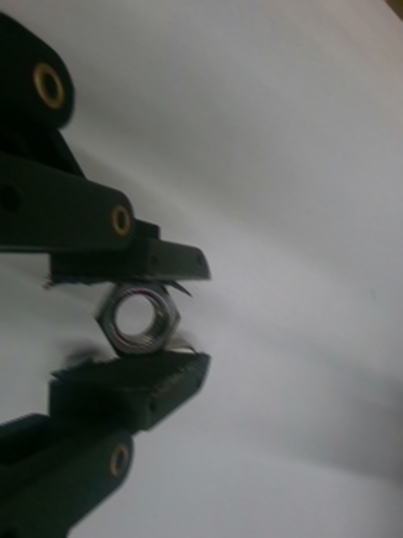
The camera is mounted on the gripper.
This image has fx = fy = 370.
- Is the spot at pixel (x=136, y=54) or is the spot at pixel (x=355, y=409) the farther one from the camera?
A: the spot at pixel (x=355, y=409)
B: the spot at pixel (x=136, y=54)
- A
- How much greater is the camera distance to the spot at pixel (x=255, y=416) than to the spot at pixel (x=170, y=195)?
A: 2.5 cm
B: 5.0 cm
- A
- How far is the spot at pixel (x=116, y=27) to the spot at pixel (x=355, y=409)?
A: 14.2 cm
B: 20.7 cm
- B
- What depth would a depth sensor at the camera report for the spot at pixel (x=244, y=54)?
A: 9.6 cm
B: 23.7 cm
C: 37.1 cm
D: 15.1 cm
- D
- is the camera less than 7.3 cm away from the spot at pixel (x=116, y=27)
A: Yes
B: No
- B
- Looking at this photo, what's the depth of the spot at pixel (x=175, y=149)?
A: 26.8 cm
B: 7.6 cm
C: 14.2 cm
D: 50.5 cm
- C
